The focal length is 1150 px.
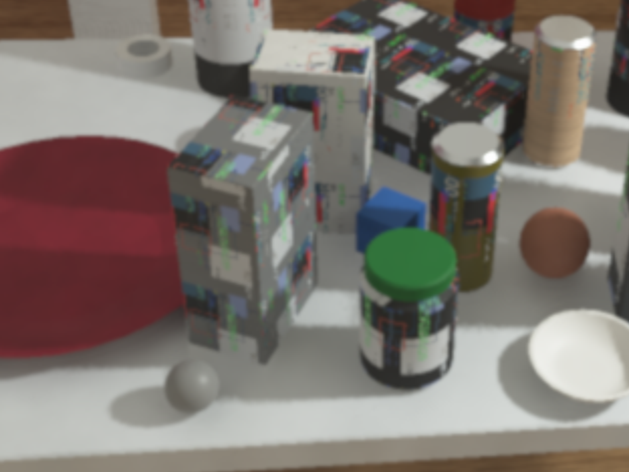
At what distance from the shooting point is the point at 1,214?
0.993m

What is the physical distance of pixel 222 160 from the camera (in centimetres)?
77.2

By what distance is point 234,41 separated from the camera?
1.084 metres

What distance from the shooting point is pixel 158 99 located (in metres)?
1.127

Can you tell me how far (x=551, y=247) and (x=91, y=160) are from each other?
41.2cm

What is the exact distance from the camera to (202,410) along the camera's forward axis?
0.815m

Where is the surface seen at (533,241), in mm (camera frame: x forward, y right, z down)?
(887, 171, 4)

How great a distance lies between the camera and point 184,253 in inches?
32.11

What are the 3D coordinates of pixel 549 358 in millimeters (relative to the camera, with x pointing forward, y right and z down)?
(843, 174, 91)

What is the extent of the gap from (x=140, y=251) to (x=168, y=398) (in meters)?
0.178

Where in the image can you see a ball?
(555, 243)

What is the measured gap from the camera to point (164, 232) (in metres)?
0.967

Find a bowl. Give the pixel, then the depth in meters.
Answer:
(589,356), 0.845 meters

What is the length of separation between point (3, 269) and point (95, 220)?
0.085 metres

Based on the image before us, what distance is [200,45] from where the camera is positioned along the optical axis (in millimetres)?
1101
